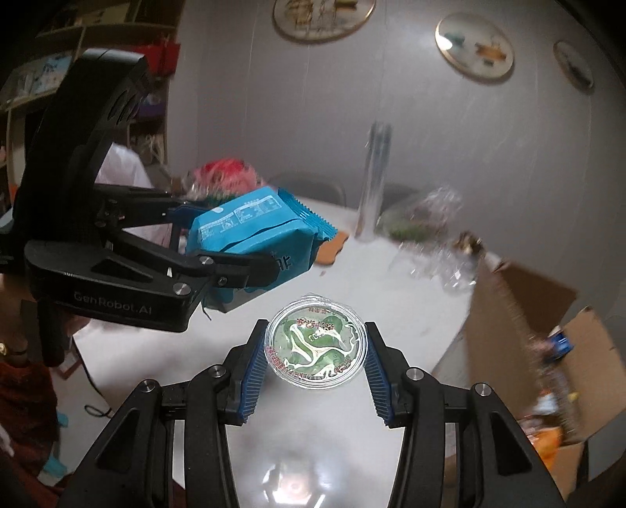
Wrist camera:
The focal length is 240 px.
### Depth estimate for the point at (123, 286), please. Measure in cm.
Its depth is about 6.0 centimetres.

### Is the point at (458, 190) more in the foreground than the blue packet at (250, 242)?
Nope

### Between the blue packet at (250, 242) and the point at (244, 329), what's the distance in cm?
That's roughly 23.0 centimetres.

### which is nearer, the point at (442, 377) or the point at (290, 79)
The point at (442, 377) is the nearer one.

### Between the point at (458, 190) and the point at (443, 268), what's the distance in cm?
~72.5 centimetres

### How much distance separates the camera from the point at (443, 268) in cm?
The point at (443, 268) sits about 49.0 centimetres away.

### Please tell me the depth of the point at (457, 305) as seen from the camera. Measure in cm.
It's about 41.0 centimetres away.

